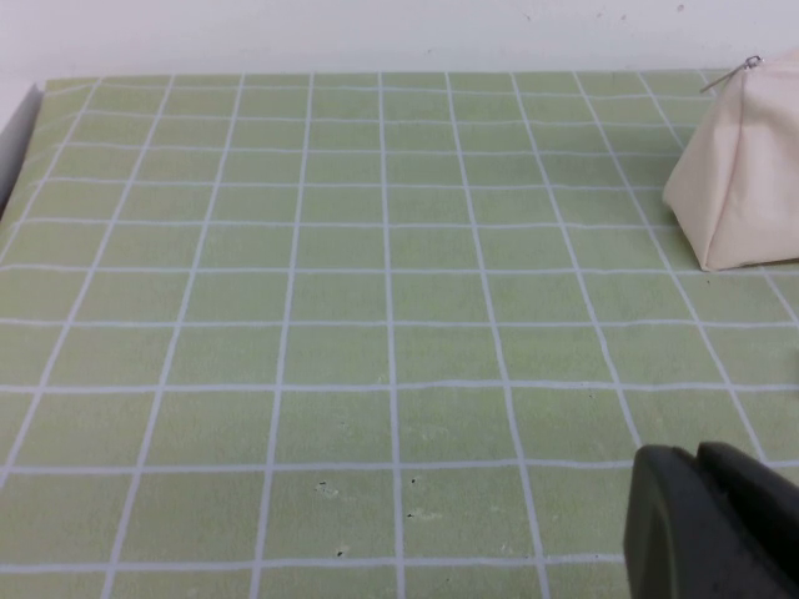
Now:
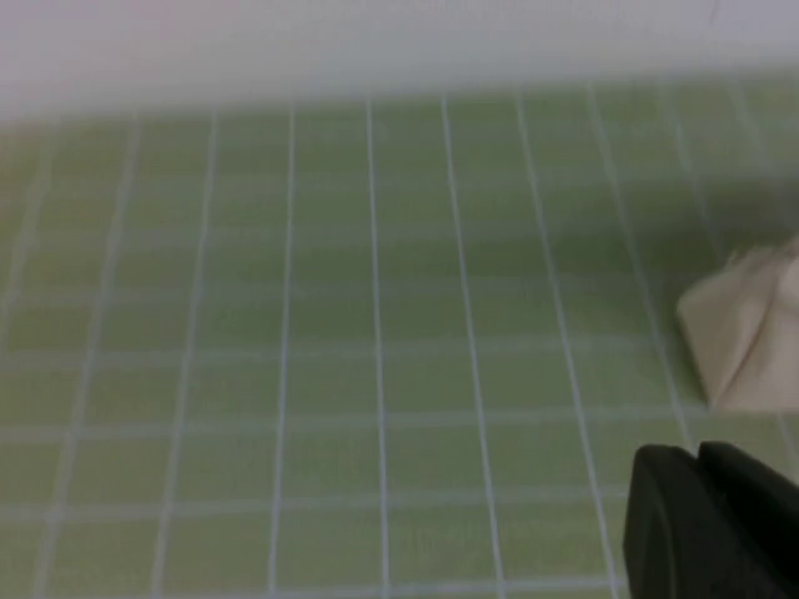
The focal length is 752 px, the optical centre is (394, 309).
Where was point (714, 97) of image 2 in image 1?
[685, 81]
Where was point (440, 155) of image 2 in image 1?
[442, 106]
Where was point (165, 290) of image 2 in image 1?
[187, 178]
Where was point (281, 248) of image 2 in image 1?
[296, 157]
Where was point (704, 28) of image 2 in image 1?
[672, 25]
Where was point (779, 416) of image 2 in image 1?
[766, 275]
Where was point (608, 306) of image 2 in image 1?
[599, 202]
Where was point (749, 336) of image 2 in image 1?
[729, 165]
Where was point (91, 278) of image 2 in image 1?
[119, 169]
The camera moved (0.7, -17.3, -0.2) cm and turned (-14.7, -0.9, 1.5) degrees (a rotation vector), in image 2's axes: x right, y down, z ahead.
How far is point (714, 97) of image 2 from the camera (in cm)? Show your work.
Match in image 1: (685, 81)
Lens distortion: small
With the camera's turn undone = (685, 81) rotated by (14.7, 0.9, -1.5) degrees = (727, -165)
Parallax in y = -165 − 97 = -262 px
Pixels from centre = -165 − 309 = -474 px
Depth = (focal length × move down − pixels from centre × move ahead) / parallax = (752 × (-17.3) − (-474) × (-0.2)) / (-262) = (-13009.6 − 94.8) / (-262) = -13104.4 / (-262) = 50.0 cm
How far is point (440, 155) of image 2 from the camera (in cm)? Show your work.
Match in image 1: (442, 106)
Lens distortion: small
With the camera's turn undone = (442, 106) rotated by (14.7, 0.9, -1.5) degrees = (451, -124)
Parallax in y = -124 − 155 = -279 px
Pixels from centre = -124 − 309 = -433 px
Depth = (focal length × move down − pixels from centre × move ahead) / parallax = (752 × (-17.3) − (-433) × (-0.2)) / (-279) = (-13009.6 − 86.6) / (-279) = -13096.2 / (-279) = 46.9 cm
